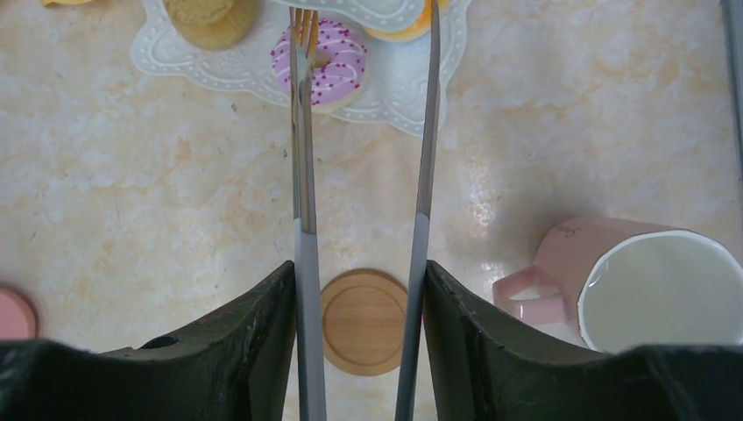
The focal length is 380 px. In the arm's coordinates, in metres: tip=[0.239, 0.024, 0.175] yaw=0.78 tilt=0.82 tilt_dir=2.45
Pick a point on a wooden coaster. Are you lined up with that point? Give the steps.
Wooden coaster: pixel (364, 297)
Where the gripper would land if it went straight down: (384, 228)
Error right in the image ~ -0.016 m
Error up in the image ~ -0.057 m
Image right, in the arm's axes = (cos(yaw), sin(yaw)) = (cos(0.78), sin(0.78)) = (0.711, 0.703)
Image up, in the arm's axes = (-sin(yaw), cos(yaw)) = (-0.703, 0.711)
Move = error right * image right + error up * image up = -0.016 * (0.711, 0.703) + (-0.057) * (-0.703, 0.711) = (0.029, -0.052) m
New position = tip + move = (0.239, 0.024) + (0.029, -0.052) = (0.268, -0.028) m
Distance to move = sqrt(0.029**2 + (-0.052)**2) = 0.060 m
Lined up (within 0.02 m)? 0.060 >= 0.02, so no
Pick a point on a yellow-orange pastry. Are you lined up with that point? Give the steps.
Yellow-orange pastry: pixel (212, 22)
Where the gripper would land if it went straight down: (384, 228)
Error right in the image ~ -0.122 m
Error up in the image ~ 0.149 m
Image right, in the arm's axes = (cos(yaw), sin(yaw)) = (cos(0.78), sin(0.78)) = (0.711, 0.703)
Image up, in the arm's axes = (-sin(yaw), cos(yaw)) = (-0.703, 0.711)
Move = error right * image right + error up * image up = -0.122 * (0.711, 0.703) + 0.149 * (-0.703, 0.711) = (-0.191, 0.020) m
New position = tip + move = (0.239, 0.024) + (-0.191, 0.020) = (0.048, 0.044) m
Distance to move = sqrt((-0.191)**2 + 0.020**2) = 0.192 m
Lined up (within 0.02 m)? 0.192 >= 0.02, so no
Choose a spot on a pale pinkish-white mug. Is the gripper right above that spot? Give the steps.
Pale pinkish-white mug: pixel (643, 280)
Where the gripper would land if it went straight down: (384, 228)
Error right in the image ~ 0.170 m
Error up in the image ~ -0.026 m
Image right, in the arm's axes = (cos(yaw), sin(yaw)) = (cos(0.78), sin(0.78)) = (0.711, 0.703)
Image up, in the arm's axes = (-sin(yaw), cos(yaw)) = (-0.703, 0.711)
Move = error right * image right + error up * image up = 0.170 * (0.711, 0.703) + (-0.026) * (-0.703, 0.711) = (0.139, 0.101) m
New position = tip + move = (0.239, 0.024) + (0.139, 0.101) = (0.378, 0.125) m
Distance to move = sqrt(0.139**2 + 0.101**2) = 0.172 m
Lined up (within 0.02 m)? 0.172 >= 0.02, so no
